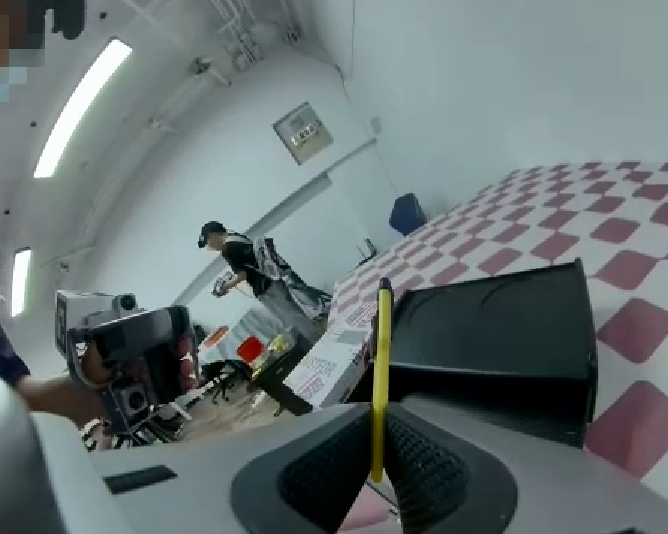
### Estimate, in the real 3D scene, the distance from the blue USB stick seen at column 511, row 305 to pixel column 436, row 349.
This photo doesn't show any blue USB stick.

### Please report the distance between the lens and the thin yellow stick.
0.100 metres

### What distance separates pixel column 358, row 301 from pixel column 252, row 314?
2.219 metres

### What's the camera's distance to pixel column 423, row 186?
1.997 metres

